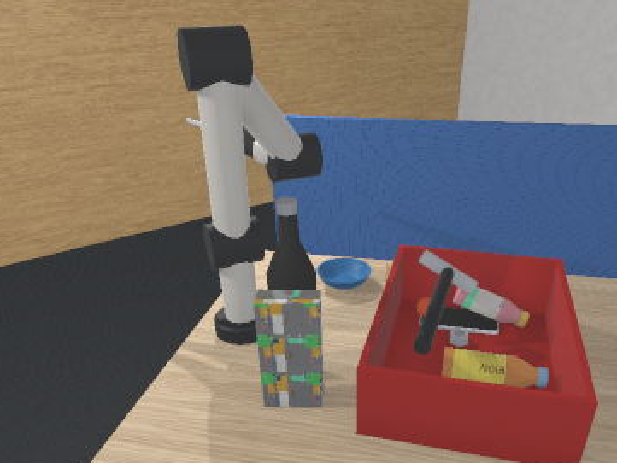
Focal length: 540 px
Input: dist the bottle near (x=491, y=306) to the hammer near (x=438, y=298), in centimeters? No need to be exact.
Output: 18 centimeters
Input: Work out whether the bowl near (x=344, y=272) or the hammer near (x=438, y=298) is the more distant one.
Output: The bowl
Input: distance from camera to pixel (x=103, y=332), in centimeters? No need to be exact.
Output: 263 centimeters
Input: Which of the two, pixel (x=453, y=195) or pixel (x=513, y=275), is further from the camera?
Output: Pixel (x=453, y=195)
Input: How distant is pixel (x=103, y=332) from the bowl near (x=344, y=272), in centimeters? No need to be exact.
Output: 185 centimeters
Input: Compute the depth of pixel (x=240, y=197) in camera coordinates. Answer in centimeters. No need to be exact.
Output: 87 centimeters
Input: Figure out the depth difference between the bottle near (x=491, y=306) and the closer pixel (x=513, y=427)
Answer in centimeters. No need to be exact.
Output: 29 centimeters
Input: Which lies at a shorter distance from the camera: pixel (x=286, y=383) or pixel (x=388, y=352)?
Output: Pixel (x=286, y=383)
